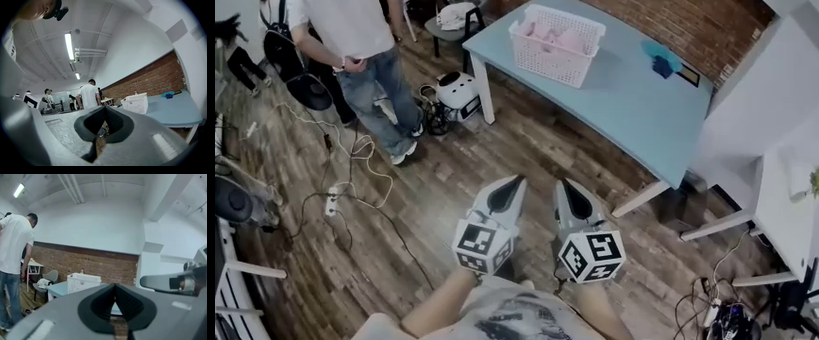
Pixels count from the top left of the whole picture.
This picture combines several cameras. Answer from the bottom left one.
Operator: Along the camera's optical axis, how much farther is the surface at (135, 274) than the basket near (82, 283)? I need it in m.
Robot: Approximately 0.61 meters.
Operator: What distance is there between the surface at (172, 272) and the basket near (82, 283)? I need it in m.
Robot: ~1.95 meters
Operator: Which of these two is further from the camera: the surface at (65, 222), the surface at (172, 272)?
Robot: the surface at (65, 222)
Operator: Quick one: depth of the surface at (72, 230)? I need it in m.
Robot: Somewhere near 1.47 meters.
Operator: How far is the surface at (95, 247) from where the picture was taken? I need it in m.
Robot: The camera is 1.32 meters from the surface at (95, 247).
